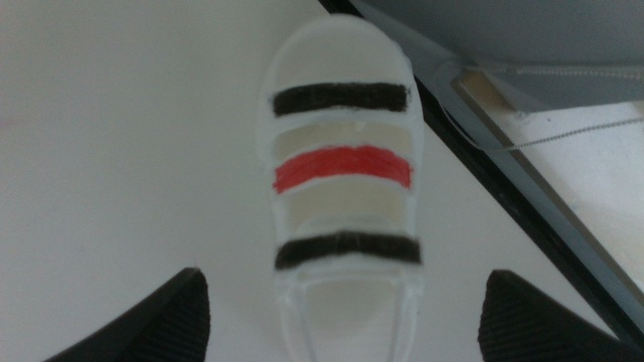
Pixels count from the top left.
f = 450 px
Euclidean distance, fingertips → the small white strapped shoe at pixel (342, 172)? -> around 7 cm
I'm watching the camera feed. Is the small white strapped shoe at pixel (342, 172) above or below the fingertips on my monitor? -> above
